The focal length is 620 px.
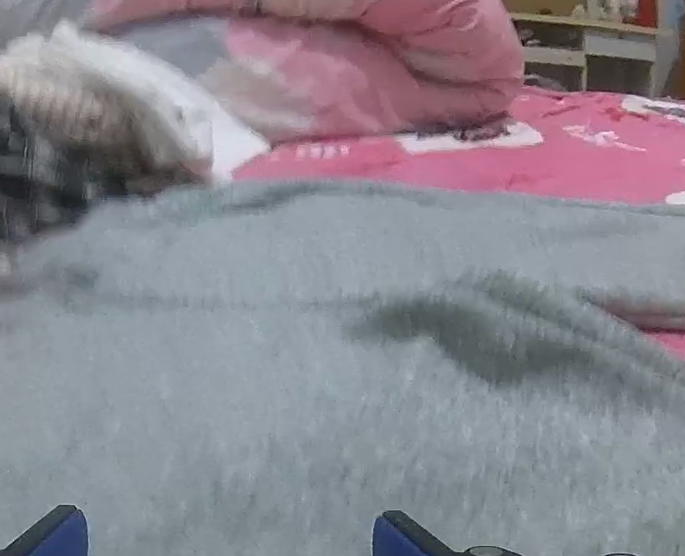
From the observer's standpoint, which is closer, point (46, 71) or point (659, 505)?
point (659, 505)

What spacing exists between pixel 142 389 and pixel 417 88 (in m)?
0.605

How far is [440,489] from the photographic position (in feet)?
0.575

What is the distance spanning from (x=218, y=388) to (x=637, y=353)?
0.165 m

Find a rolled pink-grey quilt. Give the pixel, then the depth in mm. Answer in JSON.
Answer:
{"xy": [295, 9], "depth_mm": 688}

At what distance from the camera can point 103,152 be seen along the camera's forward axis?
0.539 m

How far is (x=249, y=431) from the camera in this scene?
0.644 feet

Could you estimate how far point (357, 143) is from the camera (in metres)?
0.695

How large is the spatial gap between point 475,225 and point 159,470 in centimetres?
29.7

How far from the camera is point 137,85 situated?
513mm

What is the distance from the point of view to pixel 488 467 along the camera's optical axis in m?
0.184

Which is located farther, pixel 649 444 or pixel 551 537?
pixel 649 444

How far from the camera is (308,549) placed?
153 mm

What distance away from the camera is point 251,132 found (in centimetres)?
70.0

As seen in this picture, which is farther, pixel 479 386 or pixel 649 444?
pixel 479 386

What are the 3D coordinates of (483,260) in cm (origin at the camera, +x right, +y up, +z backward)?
(8.2, 1.2, -35.7)

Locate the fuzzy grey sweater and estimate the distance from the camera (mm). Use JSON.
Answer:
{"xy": [270, 393], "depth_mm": 217}

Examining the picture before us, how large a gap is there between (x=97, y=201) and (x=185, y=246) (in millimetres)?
202

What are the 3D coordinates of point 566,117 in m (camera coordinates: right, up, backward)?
(0.335, 0.242, -0.868)
